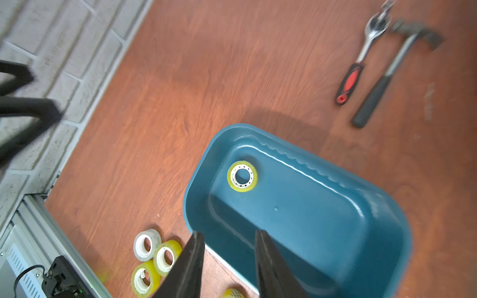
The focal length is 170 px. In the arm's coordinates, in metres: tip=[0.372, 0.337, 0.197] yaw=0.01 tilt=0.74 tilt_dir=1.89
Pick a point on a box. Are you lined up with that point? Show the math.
Box: at (335, 232)
Going straight down, the gripper lands at: (264, 209)
Error right in the image ≈ 0.099 m
Error up in the image ≈ -0.025 m
Image right, in the arm's axes = (cos(yaw), sin(yaw)) = (cos(0.01), sin(0.01)) = (1.000, 0.010)
Image up, in the arm's axes = (-sin(yaw), cos(yaw)) = (-0.010, 1.000)
Move = error right · image right + error up · image up = 0.099 · (1.000, 0.010) + (-0.025) · (-0.010, 1.000) = (0.099, -0.024) m
Target = tip + move = (0.372, 0.337) + (0.099, -0.024) = (0.471, 0.313) m
Distance to move = √(0.099² + (-0.024)²) = 0.102 m
Lined up (within 0.02 m)? 0.102 ≥ 0.02, so no
